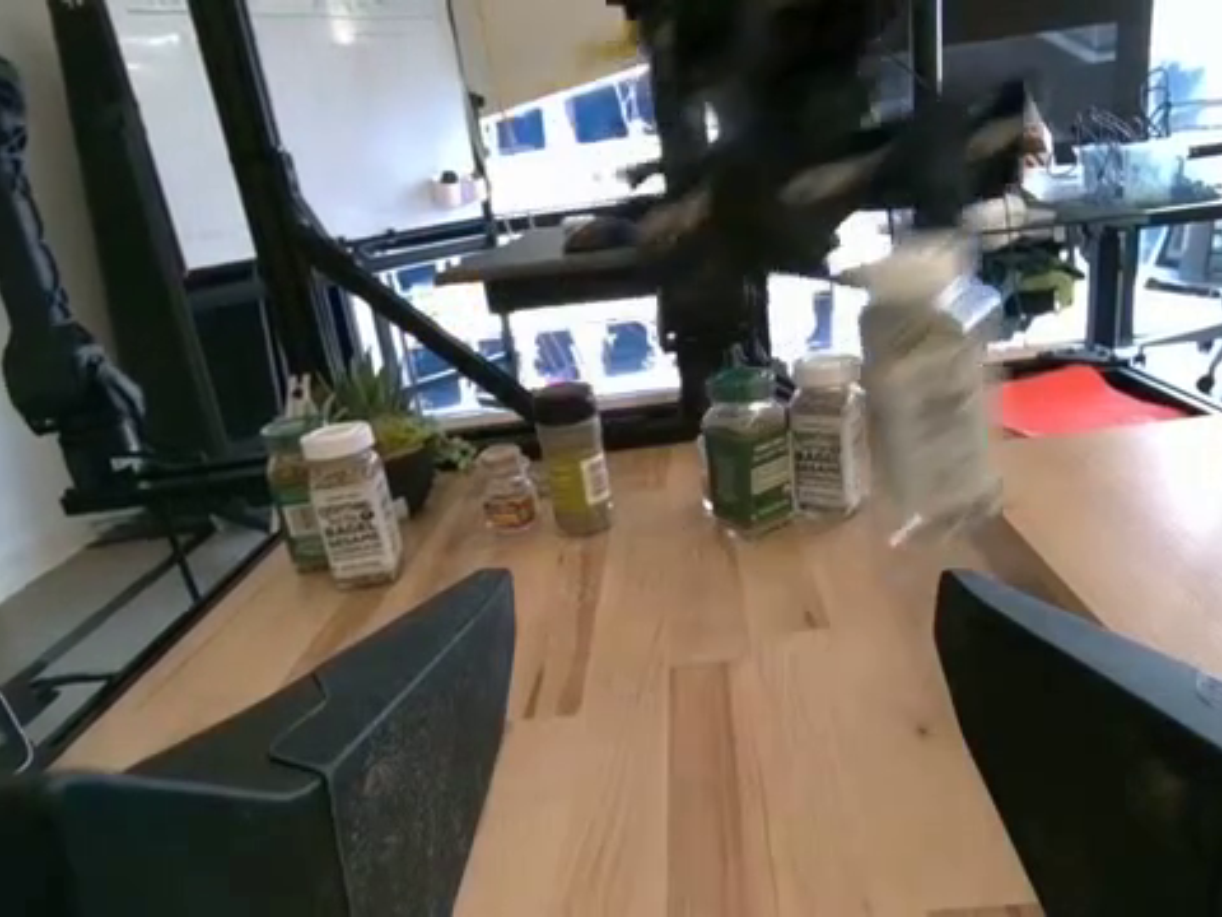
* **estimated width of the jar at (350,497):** 4.8 centimetres
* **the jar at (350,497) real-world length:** 11.2 centimetres
